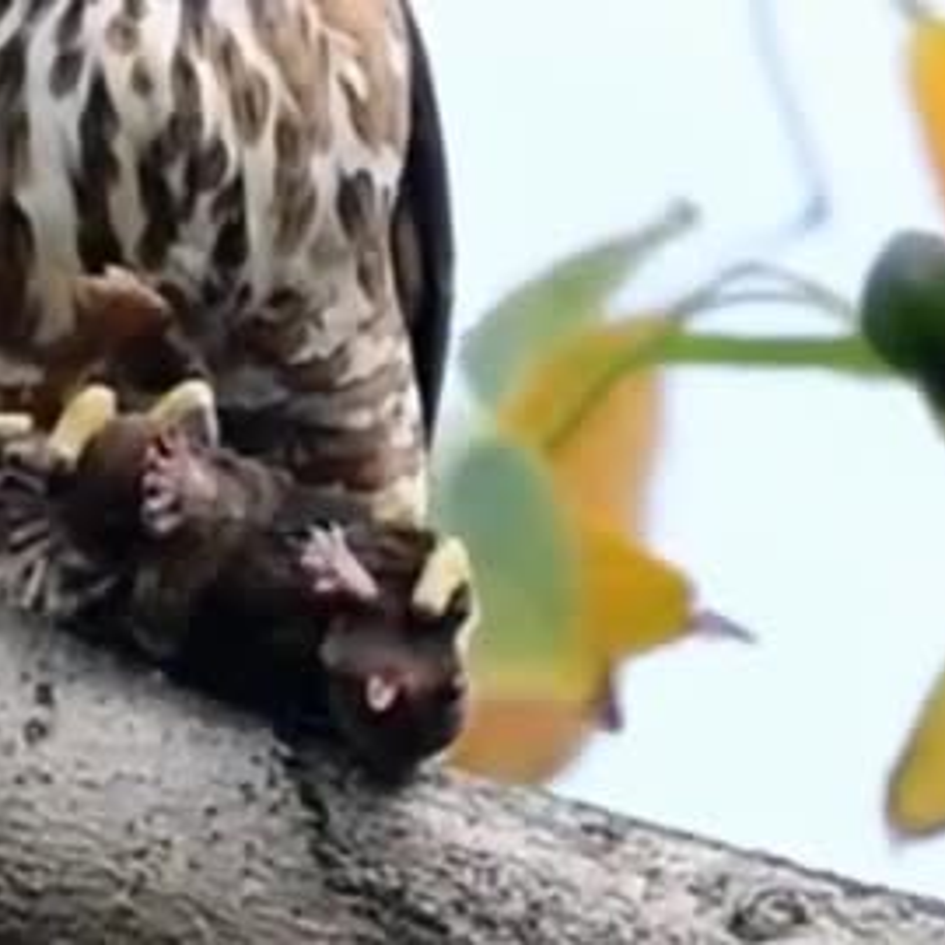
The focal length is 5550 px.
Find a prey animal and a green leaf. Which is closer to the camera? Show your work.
Prey animal: at (253, 561), depth ≈ 126.9 cm
Green leaf: at (561, 302), depth ≈ 107.2 cm
Depths: 107.2 < 126.9
Closer to the camera: green leaf
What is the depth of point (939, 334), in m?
1.03
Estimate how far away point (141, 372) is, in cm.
153.1
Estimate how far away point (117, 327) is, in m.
1.54
